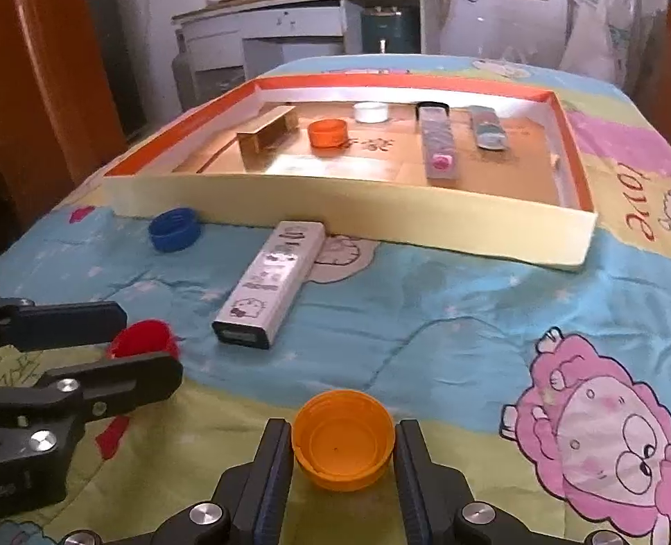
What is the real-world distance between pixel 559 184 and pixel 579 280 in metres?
0.10

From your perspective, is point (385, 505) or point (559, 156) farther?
point (559, 156)

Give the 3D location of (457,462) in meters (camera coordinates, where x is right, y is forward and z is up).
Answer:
(0.038, 0.121, -0.059)

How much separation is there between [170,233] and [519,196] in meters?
0.21

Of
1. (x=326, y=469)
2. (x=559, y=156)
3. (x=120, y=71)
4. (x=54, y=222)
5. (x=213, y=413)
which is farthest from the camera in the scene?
(x=120, y=71)

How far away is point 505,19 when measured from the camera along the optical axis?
1659 millimetres

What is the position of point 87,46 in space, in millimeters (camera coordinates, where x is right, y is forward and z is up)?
(-240, 325, 228)

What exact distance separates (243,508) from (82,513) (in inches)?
3.66

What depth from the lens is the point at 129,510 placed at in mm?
116

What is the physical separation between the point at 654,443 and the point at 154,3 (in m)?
3.10

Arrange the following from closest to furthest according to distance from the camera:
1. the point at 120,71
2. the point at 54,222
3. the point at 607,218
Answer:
the point at 607,218
the point at 54,222
the point at 120,71

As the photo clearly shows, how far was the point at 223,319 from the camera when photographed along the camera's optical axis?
170mm

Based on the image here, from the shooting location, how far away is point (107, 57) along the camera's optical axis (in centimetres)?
224.5

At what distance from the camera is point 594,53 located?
1.09 m

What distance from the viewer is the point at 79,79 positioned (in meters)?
0.33

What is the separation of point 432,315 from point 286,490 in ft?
0.33

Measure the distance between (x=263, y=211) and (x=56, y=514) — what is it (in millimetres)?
180

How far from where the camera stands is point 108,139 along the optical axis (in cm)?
38.1

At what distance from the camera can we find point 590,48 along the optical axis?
3.622 feet

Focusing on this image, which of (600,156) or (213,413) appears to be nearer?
(213,413)

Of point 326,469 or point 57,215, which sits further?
point 57,215

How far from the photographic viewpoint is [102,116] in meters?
0.37

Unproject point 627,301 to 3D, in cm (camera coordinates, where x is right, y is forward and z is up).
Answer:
(13.5, 16.5, -1.0)
